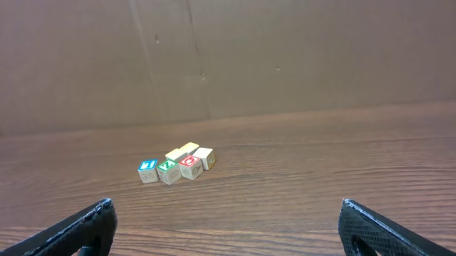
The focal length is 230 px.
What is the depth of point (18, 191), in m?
0.473
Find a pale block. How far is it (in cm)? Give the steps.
Pixel: (168, 169)
Endpoints: (159, 178), (179, 165)
Apparent size = √((179 − 159)² + (178 − 165)²) = 24 px
Physical size ≈ 4.1 cm
Depth = focal length × physical size ÷ apparent size = 230 × 4.1 ÷ 24 = 39.3 cm
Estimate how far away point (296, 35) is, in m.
0.527
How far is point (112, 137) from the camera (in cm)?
65.0
